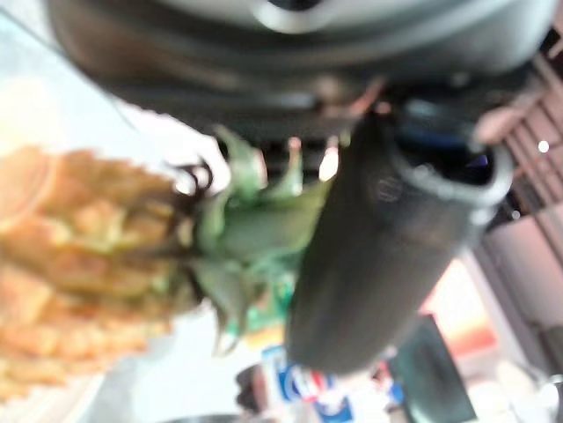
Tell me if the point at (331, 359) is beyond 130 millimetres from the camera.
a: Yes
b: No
b
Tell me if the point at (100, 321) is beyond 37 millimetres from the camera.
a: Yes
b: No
a
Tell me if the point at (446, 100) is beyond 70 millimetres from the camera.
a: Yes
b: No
b
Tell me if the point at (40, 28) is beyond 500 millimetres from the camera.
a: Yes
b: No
b
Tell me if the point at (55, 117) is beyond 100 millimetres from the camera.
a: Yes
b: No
a
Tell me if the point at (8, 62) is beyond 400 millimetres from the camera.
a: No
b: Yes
a
